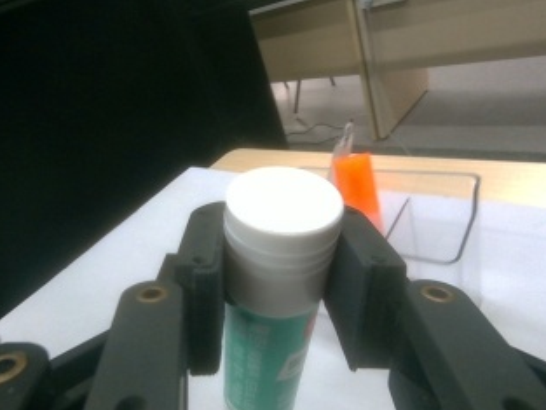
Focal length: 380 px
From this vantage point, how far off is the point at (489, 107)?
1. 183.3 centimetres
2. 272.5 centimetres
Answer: 1. 183.3 centimetres
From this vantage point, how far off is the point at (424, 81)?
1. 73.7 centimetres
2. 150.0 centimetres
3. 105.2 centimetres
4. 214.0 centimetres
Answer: 4. 214.0 centimetres
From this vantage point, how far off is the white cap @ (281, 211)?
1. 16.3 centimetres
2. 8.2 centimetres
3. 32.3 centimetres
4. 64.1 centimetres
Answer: 2. 8.2 centimetres
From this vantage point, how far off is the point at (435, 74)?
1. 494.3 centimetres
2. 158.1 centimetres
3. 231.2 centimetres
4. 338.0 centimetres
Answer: 3. 231.2 centimetres
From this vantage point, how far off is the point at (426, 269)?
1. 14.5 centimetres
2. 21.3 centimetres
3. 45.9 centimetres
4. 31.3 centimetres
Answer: 2. 21.3 centimetres
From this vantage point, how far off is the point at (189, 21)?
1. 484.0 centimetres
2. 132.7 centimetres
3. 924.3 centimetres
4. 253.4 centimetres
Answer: 2. 132.7 centimetres
